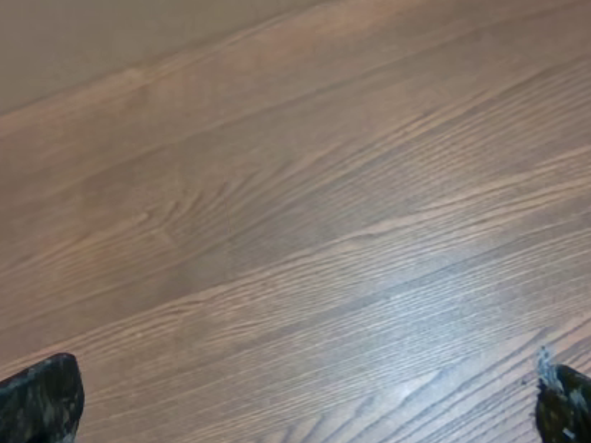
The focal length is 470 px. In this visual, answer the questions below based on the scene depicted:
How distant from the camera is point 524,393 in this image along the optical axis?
41.0cm

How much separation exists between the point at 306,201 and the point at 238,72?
0.232 m

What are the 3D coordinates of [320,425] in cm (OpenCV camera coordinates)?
(2.3, 18.7, 42.8)

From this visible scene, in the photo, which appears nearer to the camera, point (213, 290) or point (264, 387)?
point (264, 387)

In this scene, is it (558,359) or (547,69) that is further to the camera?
(547,69)

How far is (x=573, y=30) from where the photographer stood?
584mm

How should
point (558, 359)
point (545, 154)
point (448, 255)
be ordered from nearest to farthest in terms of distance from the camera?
point (558, 359), point (448, 255), point (545, 154)

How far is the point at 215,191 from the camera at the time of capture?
563 mm

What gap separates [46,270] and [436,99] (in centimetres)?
50.9

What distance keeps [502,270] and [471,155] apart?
142mm

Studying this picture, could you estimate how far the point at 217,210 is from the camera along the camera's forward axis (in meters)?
0.551

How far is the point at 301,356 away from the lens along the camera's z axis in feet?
1.505

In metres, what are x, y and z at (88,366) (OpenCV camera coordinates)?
(-0.214, 0.150, 0.491)

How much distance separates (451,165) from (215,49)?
377 millimetres

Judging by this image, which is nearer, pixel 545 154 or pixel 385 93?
pixel 545 154

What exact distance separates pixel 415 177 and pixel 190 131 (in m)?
0.294

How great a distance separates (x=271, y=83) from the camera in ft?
2.059

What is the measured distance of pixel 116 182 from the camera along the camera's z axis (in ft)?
1.948

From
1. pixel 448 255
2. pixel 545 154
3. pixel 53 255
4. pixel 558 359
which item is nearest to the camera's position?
pixel 558 359

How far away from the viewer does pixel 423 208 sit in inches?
20.00

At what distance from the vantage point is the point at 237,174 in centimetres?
56.9

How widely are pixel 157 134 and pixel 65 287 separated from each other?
22.1cm

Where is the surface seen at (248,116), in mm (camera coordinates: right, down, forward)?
(-60, -136, 608)
